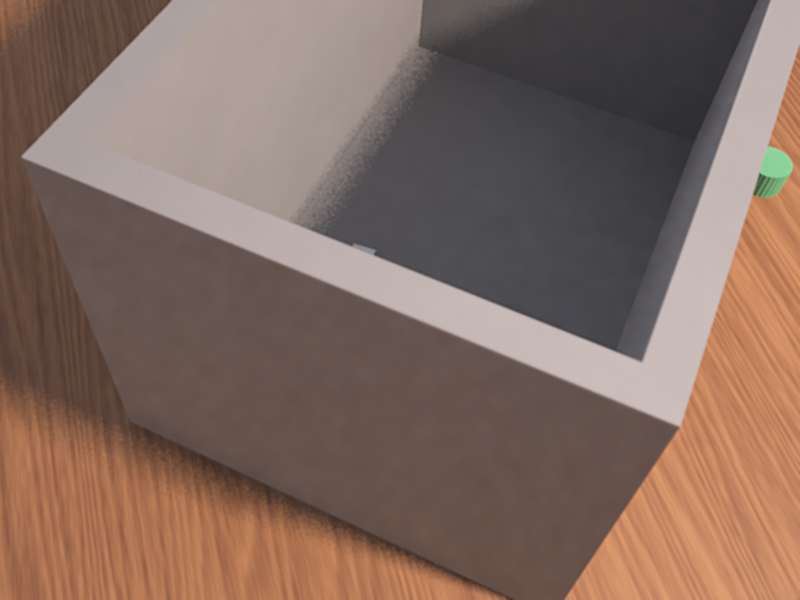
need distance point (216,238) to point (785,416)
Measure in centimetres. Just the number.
29.6
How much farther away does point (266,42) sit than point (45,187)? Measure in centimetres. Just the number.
8.3
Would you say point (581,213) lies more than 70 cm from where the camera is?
no
